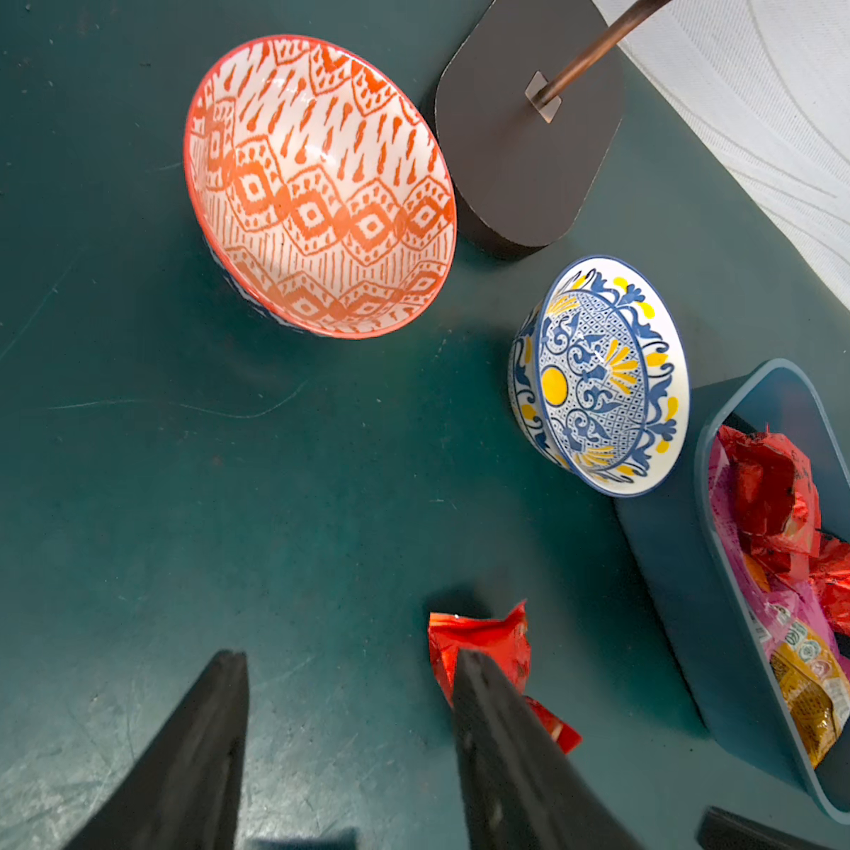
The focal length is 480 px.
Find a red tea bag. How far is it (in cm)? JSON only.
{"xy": [839, 564], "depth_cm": 32.1}
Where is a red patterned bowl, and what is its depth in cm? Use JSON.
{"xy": [315, 166], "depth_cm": 22.1}
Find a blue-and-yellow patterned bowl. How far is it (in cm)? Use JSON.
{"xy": [598, 391], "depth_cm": 28.0}
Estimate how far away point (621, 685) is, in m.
0.29
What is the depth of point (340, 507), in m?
0.23
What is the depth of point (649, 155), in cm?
38.2
